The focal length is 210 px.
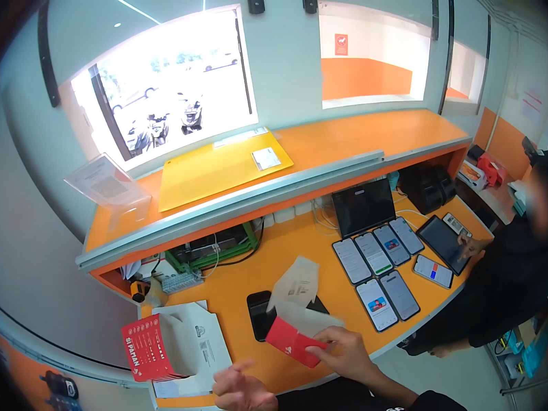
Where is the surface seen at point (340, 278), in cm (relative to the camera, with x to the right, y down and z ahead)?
(20.3, 22.4, 59.5)

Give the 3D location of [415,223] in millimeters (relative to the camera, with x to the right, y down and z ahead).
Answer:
(555, 69, 685)

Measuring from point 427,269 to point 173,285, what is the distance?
2.827ft

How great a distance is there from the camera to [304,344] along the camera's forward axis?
298 millimetres

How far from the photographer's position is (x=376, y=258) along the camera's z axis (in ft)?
2.03

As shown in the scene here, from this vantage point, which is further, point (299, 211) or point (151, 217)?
point (299, 211)

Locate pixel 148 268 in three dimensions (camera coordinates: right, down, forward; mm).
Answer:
(-407, 198, 567)

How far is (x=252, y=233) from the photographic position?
2.132 ft

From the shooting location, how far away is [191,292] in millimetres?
622

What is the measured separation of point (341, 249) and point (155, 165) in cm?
66.2

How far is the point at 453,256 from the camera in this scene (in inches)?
21.39

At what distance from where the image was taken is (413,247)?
617 millimetres

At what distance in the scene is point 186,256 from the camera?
0.64m

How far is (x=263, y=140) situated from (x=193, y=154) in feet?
0.70

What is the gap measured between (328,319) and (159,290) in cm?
53.6

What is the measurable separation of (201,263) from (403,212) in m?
0.78

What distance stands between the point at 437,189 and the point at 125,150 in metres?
2.61

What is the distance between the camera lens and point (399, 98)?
744mm

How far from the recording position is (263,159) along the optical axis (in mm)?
526
